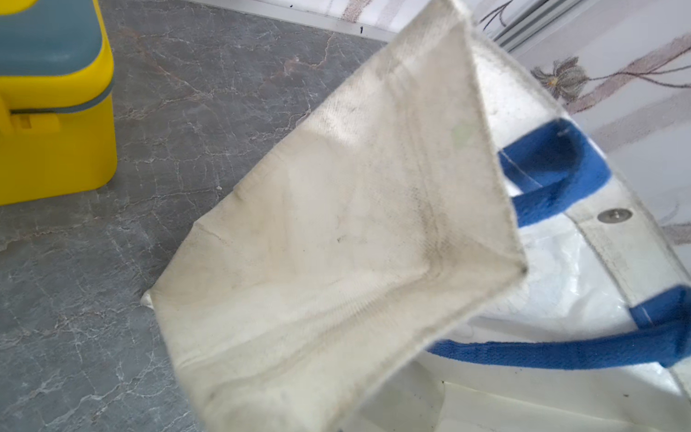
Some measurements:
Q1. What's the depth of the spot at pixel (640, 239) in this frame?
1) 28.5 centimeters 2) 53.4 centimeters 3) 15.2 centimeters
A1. 3) 15.2 centimeters

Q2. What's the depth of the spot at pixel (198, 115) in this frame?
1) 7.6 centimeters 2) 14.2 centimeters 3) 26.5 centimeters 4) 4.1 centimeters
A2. 3) 26.5 centimeters

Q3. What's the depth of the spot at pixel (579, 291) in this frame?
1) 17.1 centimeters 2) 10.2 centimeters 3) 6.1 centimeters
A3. 1) 17.1 centimeters

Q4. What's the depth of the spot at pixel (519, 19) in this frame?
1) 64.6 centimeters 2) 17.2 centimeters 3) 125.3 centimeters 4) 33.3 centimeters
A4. 1) 64.6 centimeters

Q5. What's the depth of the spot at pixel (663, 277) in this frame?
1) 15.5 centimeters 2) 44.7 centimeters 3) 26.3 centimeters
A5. 1) 15.5 centimeters

